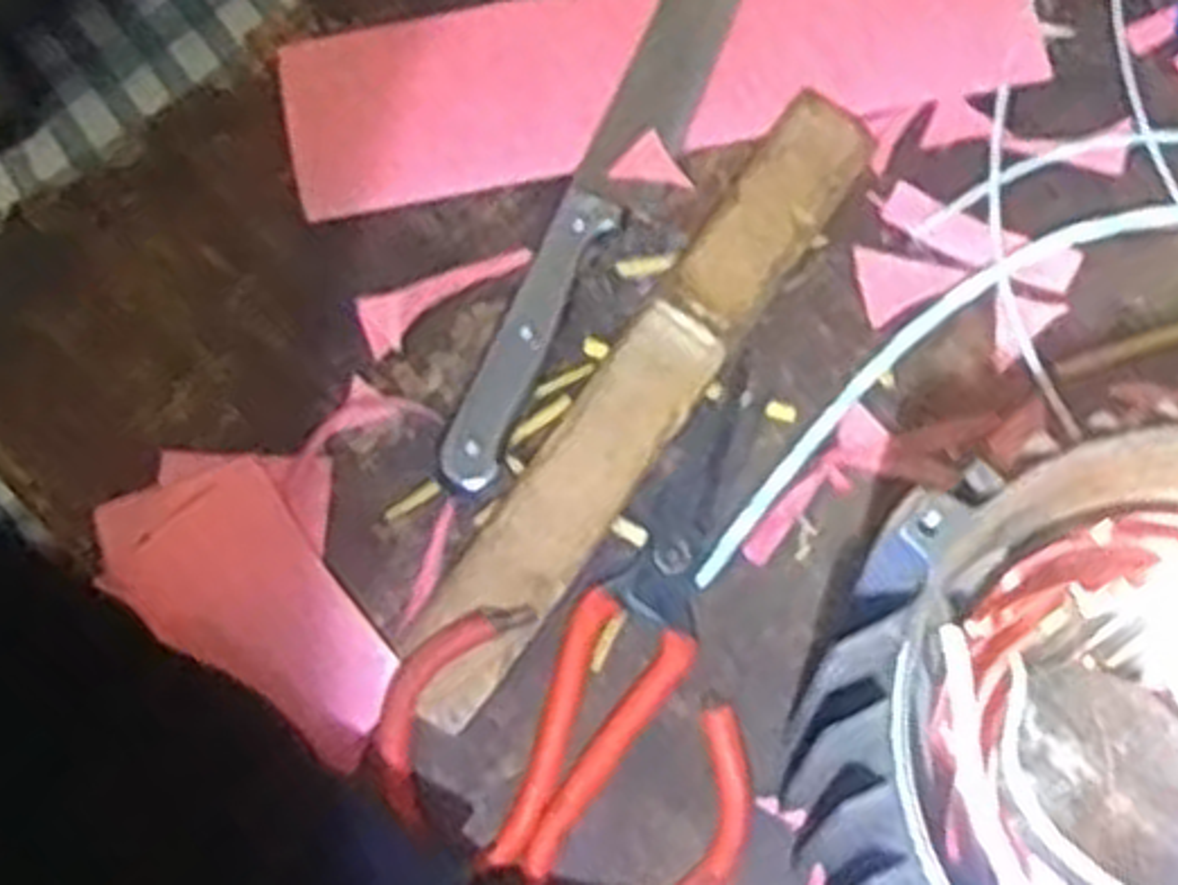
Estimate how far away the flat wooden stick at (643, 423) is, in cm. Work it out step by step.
Edges: (847, 110), (419, 708)
True size ≈ 24.1 cm
Apparent size = sqrt((847 - 419)^2 + (708 - 110)^2) = 735 px
Focal length ≈ 1540 px
Depth = focal length * true size / apparent size = 1540 * 24.1 / 735 = 50.5 cm
